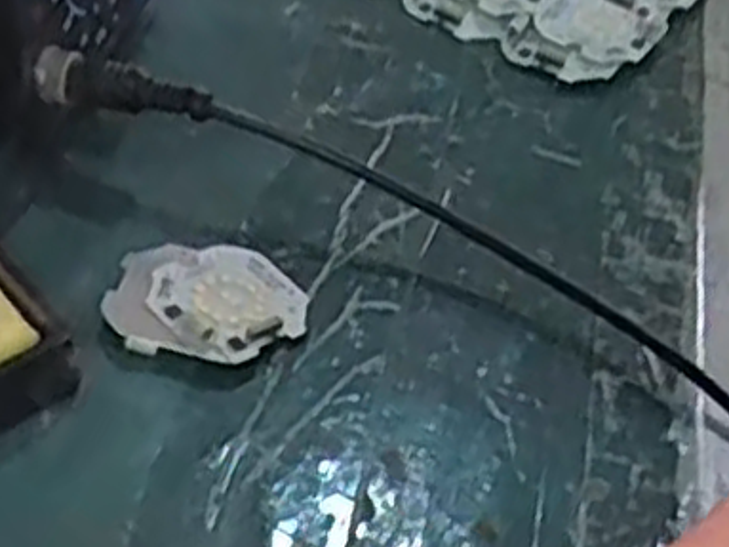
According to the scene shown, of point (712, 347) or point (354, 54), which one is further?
point (354, 54)

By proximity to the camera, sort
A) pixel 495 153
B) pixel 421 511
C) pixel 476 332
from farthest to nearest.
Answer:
1. pixel 495 153
2. pixel 476 332
3. pixel 421 511

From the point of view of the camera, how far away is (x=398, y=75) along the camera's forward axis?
19.68 inches

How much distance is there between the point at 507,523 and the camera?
14.40 inches

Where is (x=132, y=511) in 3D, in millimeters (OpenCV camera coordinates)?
(-65, 67, 358)

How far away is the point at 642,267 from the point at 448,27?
0.142m

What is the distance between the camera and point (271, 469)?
368 mm

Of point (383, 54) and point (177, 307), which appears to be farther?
point (383, 54)

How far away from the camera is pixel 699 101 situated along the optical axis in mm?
501

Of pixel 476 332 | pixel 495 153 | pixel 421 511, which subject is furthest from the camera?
pixel 495 153

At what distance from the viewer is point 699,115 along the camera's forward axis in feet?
1.628

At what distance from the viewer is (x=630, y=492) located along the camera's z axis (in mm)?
375

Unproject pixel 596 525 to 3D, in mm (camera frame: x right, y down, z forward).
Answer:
(67, 73, 367)

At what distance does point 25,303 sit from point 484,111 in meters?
0.194

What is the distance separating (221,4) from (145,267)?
0.153 m

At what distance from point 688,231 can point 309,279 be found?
13.6 centimetres

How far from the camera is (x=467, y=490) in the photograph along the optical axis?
370 millimetres

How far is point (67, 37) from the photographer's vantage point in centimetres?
44.0

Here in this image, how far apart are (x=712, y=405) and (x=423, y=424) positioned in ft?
0.296

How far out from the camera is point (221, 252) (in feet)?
1.383

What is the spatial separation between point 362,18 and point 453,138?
0.074m

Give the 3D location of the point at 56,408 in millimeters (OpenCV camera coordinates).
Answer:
(-90, 40, 372)

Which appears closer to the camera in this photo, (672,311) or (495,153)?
(672,311)
